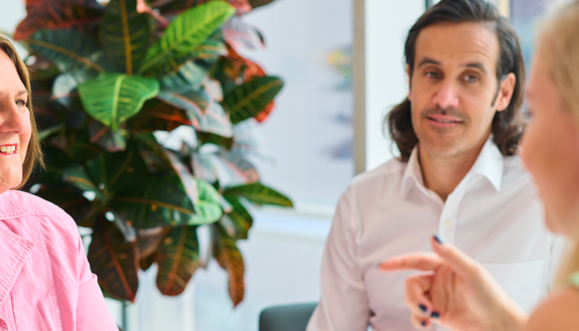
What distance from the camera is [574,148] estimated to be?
41.7 inches

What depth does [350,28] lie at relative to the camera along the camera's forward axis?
4413 millimetres

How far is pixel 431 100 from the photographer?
2.69 m

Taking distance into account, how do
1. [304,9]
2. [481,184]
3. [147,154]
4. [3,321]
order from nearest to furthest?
[3,321], [481,184], [147,154], [304,9]

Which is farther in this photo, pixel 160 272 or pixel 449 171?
pixel 160 272

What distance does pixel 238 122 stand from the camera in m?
3.44

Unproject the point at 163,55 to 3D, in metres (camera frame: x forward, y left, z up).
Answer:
(3.06, 0.40, 0.35)

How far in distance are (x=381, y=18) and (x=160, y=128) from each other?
1.02m

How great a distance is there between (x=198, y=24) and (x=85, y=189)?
654 mm

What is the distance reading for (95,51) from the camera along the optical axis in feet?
10.2

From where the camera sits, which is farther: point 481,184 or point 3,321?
point 481,184

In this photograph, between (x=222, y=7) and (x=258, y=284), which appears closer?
(x=222, y=7)

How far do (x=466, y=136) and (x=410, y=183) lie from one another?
202 millimetres

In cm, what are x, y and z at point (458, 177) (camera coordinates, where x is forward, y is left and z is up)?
(273, -47, -3)

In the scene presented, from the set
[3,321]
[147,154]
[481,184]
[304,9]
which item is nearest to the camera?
[3,321]

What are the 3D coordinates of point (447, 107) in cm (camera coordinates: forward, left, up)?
(264, -42, 16)

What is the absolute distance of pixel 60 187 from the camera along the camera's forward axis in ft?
10.4

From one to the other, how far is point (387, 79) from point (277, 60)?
1079 mm

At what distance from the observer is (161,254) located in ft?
10.7

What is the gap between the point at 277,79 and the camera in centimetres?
336

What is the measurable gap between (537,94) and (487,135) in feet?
5.54

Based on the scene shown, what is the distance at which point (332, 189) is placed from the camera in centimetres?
450

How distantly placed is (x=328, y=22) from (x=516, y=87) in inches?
69.5
